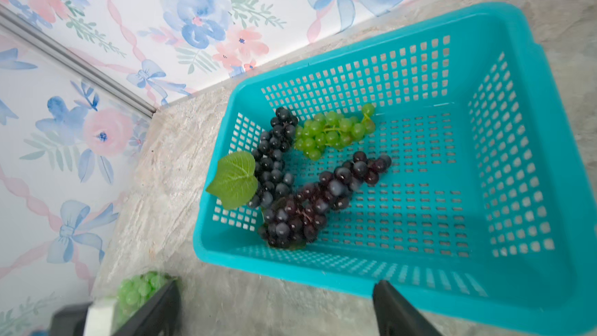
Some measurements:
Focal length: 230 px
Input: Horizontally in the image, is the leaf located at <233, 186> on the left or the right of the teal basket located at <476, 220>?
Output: left
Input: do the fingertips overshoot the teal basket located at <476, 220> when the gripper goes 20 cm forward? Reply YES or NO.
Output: YES
